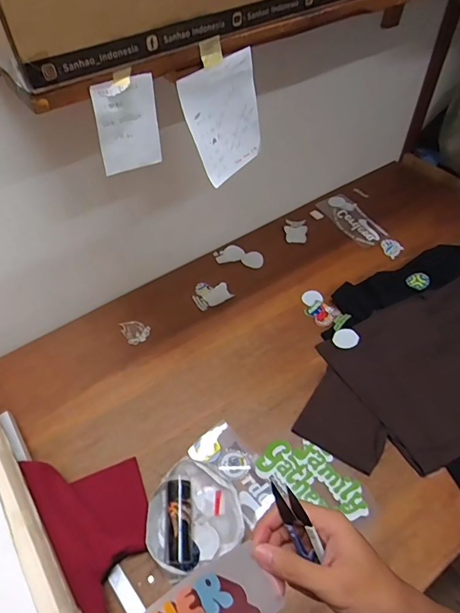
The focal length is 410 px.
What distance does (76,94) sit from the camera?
445mm

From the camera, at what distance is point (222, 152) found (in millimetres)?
583

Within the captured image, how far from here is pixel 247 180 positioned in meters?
1.615

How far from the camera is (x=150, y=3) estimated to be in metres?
0.430

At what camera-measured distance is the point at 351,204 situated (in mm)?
1343

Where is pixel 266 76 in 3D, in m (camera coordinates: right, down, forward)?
(0.123, -0.785, 1.416)

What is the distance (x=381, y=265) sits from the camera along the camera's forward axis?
1.184m

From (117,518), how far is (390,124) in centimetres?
145.8

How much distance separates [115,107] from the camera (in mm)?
477

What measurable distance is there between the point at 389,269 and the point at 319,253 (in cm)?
20.3

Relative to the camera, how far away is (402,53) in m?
1.260

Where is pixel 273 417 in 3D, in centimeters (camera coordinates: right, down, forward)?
(9.4, 24.7, 90.5)

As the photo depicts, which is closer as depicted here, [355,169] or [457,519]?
[457,519]

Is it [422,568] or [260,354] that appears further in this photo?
[260,354]

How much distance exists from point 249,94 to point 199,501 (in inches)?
27.64

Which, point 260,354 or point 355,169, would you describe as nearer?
point 260,354

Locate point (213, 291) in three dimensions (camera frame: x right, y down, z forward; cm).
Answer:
(-4.7, -3.9, 111.9)

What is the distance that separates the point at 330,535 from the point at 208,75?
0.527 meters

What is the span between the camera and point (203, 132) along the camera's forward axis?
0.558 metres

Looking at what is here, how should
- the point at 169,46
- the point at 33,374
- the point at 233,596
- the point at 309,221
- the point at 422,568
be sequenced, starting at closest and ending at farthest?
the point at 233,596
the point at 169,46
the point at 422,568
the point at 33,374
the point at 309,221

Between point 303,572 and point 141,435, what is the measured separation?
61.6 cm

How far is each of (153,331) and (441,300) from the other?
28.65 inches

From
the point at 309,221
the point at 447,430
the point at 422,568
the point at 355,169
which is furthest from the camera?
the point at 355,169
